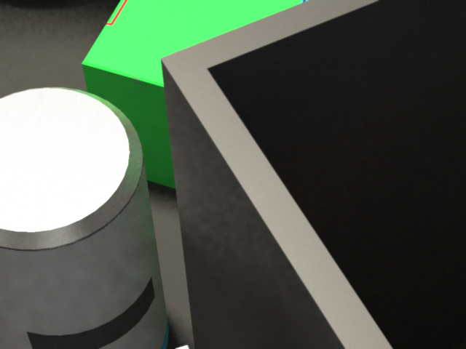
**Tell me how far into the scene the spot at (67, 277) sits, measured from the camera.
A. 256 millimeters
B. 389 millimeters**
B

**Tell me how far into the scene the spot at (440, 246) sits, measured from the camera.
A. 405 millimeters
B. 773 millimeters
C. 1475 millimeters**
A

**Estimate how far the spot at (135, 133) lies from the spot at (184, 301) in the physical scene.
A. 61 millimeters
B. 119 millimeters
C. 234 millimeters**
B

**Tell me how far it is between the spot at (269, 222) and the spot at (67, 277).
A. 75 millimeters
B. 299 millimeters
C. 150 millimeters**
C

